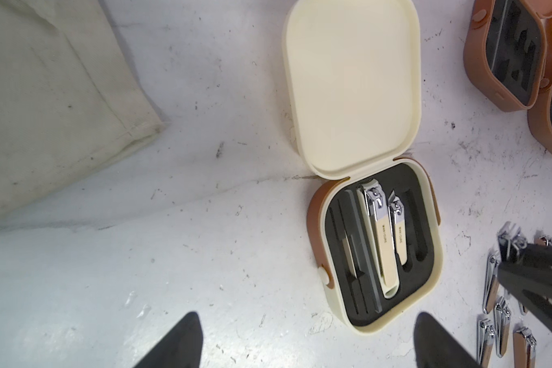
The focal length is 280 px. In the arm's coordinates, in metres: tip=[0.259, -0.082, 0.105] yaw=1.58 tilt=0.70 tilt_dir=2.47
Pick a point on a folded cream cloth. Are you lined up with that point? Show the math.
Folded cream cloth: pixel (12, 79)
Where the gripper would land, going straight down: (246, 265)
Error right in the picture: about -0.108 m
Error up in the picture: about 0.093 m
Picture right, in the arm's axes = (cos(yaw), sin(yaw)) = (cos(1.58), sin(1.58)) = (-0.009, 1.000)
Picture up, in the arm's axes = (-sin(yaw), cos(yaw)) = (-1.000, -0.009)
Move = error right * picture right + error up * picture up = -0.108 * (-0.009, 1.000) + 0.093 * (-1.000, -0.009) = (-0.092, -0.109) m
New position = tip + move = (0.259, -0.082) + (-0.092, -0.109) = (0.167, -0.191) m
Length of the move = sqrt((-0.092)^2 + (-0.109)^2) = 0.143 m
Lined up (within 0.02 m)? 0.143 >= 0.02, so no
